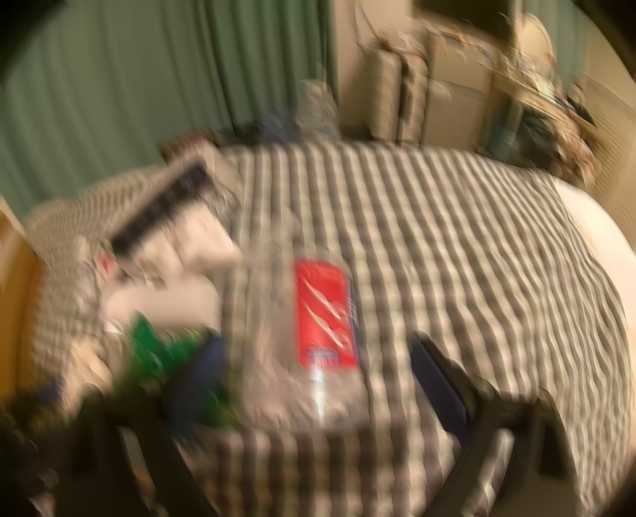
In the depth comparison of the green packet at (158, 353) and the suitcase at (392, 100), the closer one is the green packet.
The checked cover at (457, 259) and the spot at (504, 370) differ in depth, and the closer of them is the spot at (504, 370).
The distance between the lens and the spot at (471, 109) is 39.1 inches.
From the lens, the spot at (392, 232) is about 7.4 inches away.
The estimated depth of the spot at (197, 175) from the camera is 5.9 inches.
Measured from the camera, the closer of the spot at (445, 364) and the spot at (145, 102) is the spot at (445, 364).
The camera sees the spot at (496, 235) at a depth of 7.0 inches.
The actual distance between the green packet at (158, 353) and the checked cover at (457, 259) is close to 8.3 inches.
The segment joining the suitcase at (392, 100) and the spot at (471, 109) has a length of 19.3 inches.
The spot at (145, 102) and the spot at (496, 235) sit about 55.4 inches from each other.
